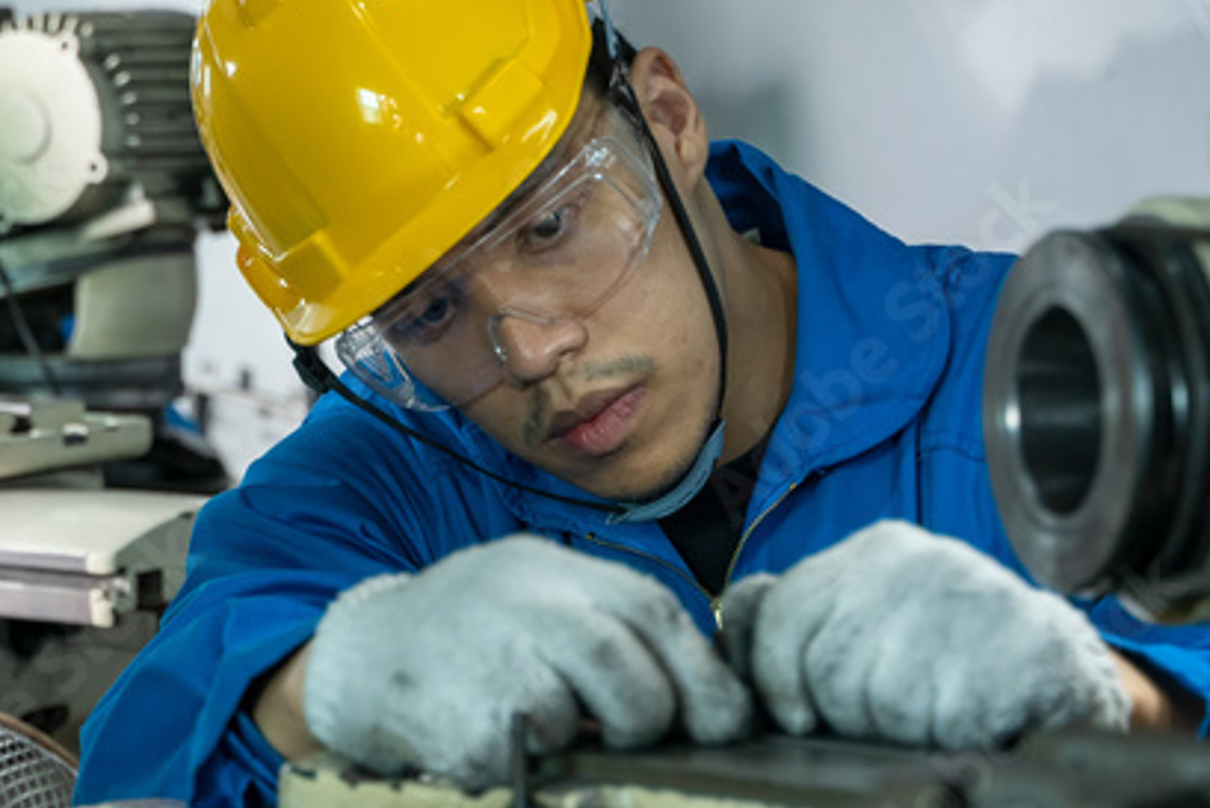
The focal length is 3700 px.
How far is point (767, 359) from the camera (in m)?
1.752
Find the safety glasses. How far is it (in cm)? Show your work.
Pixel: (516, 273)
Edges: (377, 389), (652, 161)
Span in the image = sqrt((652 - 377)^2 + (389 - 161)^2) = 357 px
Actual span ≈ 16.0 cm
Depth = focal length * actual span / span in the image = 3700 * 16.0 / 357 = 165.8 cm
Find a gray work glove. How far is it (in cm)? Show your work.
Pixel: (507, 661)
Edges: (306, 673), (714, 655)
Span in the image = sqrt((714 - 306)^2 + (673 - 655)^2) = 408 px
Actual span ≈ 14.2 cm
Depth = focal length * actual span / span in the image = 3700 * 14.2 / 408 = 128.8 cm
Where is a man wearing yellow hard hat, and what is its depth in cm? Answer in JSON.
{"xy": [590, 412], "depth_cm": 166.7}
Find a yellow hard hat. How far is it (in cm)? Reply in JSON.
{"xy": [383, 84], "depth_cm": 162.6}
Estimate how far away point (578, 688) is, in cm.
127.3
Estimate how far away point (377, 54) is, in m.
1.631
